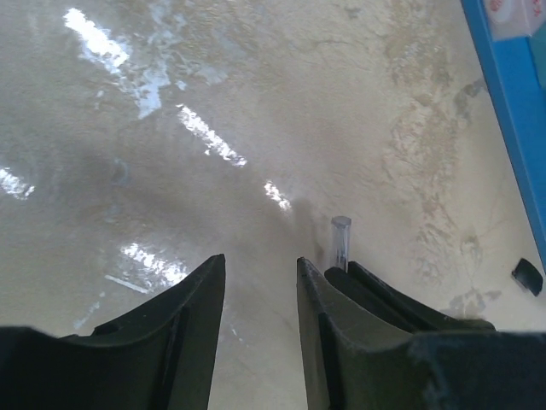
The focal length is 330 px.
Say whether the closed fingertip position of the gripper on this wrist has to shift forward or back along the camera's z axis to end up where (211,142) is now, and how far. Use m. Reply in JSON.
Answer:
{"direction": "forward", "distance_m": 0.046}

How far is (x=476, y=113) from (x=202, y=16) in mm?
245

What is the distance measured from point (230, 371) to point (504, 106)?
1.047ft

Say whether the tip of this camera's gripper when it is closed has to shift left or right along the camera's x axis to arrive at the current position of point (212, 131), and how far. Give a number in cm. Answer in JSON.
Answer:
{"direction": "left", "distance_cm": 3.0}

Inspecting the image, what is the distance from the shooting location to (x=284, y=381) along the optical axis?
26.9 centimetres

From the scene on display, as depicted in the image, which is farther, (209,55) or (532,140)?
(532,140)

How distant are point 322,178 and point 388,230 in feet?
0.27

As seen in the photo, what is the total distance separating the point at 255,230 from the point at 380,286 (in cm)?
8.7

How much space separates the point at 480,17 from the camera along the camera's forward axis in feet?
0.82

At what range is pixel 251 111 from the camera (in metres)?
0.20

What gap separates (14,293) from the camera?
0.17m

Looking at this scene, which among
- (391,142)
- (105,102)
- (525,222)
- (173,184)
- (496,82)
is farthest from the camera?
(525,222)

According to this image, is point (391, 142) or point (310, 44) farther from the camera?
point (391, 142)

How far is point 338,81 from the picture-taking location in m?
0.22

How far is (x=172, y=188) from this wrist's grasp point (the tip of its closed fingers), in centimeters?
7.6

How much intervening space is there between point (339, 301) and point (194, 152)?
5.18 inches

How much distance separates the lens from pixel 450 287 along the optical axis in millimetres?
340

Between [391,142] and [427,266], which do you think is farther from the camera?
[427,266]

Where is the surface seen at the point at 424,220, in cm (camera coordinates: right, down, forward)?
(13.0, 1.2, 29.5)

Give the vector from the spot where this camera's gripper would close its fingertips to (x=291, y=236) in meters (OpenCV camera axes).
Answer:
(0.017, -0.004, 0.088)

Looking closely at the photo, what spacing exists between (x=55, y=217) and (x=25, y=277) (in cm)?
3.5

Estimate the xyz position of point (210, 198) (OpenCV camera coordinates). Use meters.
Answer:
(-0.041, -0.006, 0.203)

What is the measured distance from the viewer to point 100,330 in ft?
0.24

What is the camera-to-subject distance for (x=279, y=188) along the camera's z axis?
0.728ft

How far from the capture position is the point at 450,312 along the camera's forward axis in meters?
0.35

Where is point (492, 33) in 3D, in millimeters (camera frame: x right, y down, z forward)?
(165, -134, 254)

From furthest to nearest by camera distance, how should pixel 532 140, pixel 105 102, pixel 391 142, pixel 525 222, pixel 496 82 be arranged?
pixel 525 222, pixel 532 140, pixel 496 82, pixel 391 142, pixel 105 102
